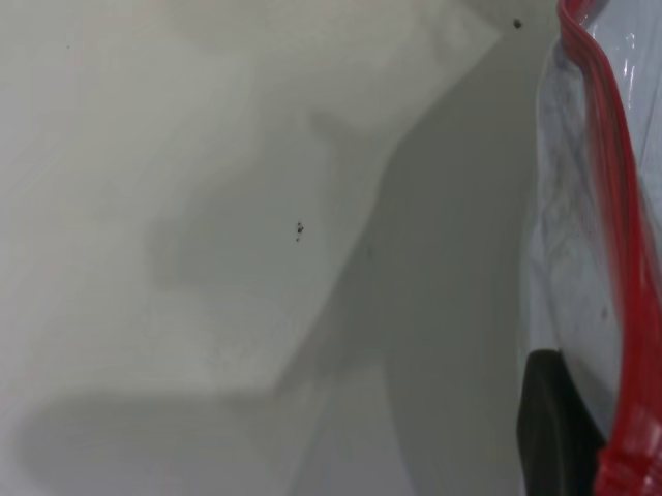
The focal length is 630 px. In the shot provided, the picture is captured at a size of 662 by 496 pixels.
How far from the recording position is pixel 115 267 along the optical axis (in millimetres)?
232

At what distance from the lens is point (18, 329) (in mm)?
220

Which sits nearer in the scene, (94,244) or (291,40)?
(94,244)

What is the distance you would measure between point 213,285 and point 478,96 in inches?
5.77

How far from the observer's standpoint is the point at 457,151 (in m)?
0.277

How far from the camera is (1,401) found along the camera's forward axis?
0.701 ft

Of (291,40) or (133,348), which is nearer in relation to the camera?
(133,348)

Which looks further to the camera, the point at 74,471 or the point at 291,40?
the point at 291,40

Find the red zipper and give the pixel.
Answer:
[610, 207]

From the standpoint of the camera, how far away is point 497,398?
0.825 feet

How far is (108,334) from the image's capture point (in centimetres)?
22.5

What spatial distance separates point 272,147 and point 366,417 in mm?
113

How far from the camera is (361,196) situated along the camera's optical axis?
10.25 inches

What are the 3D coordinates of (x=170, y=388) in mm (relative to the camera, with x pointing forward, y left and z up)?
(224, 59, -47)

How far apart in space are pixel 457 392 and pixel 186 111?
0.507 ft

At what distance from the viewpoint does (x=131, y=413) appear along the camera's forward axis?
220mm

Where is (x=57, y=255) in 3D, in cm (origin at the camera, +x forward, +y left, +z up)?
(22.9, 10.0, 0.0)

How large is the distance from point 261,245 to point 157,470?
88mm
